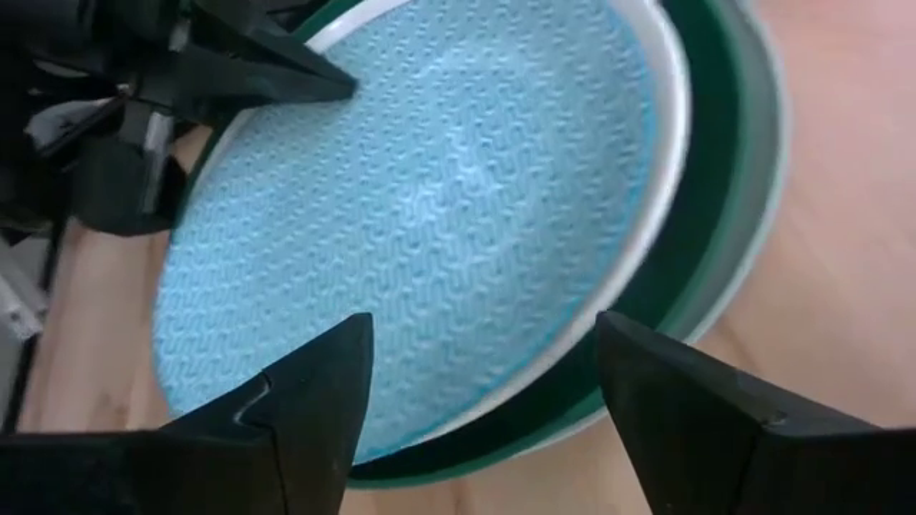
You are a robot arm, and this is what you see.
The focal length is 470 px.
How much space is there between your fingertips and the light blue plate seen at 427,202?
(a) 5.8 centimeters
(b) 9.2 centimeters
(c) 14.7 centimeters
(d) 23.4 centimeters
b
